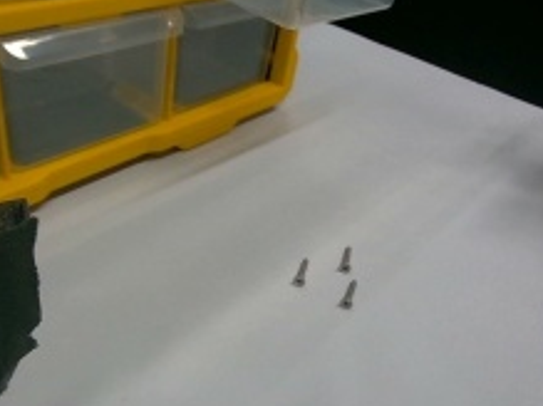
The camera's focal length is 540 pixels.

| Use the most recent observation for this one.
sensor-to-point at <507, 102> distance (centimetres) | 58 |
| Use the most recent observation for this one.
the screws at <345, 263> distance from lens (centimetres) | 33 |
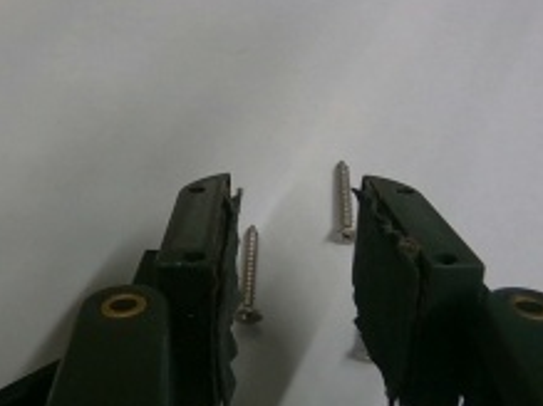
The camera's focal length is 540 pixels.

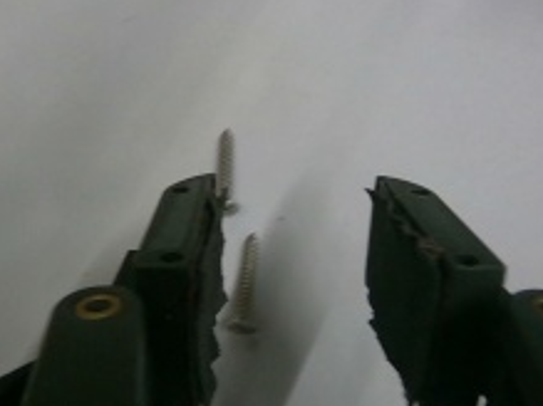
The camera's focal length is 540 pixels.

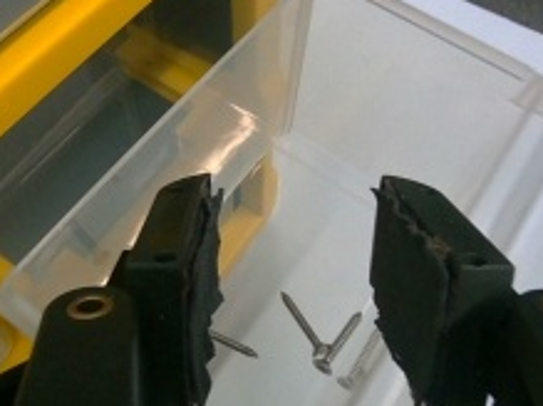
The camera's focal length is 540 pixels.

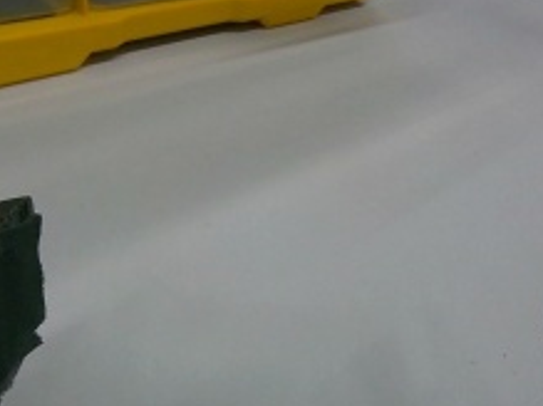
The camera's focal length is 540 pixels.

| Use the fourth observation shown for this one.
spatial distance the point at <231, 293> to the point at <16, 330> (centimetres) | 15 |
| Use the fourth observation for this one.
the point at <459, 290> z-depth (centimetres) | 8 |
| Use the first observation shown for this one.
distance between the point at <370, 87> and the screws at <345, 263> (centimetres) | 27 |
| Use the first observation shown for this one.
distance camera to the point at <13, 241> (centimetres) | 8 |
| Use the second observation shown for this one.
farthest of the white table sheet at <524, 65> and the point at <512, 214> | white table sheet at <524, 65> |
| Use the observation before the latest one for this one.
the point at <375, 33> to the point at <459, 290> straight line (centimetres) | 12 |
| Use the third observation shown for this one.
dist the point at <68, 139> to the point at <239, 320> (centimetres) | 6 |
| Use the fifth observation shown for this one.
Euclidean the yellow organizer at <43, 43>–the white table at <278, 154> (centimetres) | 13 |
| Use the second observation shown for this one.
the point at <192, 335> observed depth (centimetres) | 8 |
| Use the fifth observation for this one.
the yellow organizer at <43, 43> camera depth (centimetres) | 26 |
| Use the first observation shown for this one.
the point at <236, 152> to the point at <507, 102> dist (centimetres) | 33 |
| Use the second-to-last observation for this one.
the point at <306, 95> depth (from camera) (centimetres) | 20 |
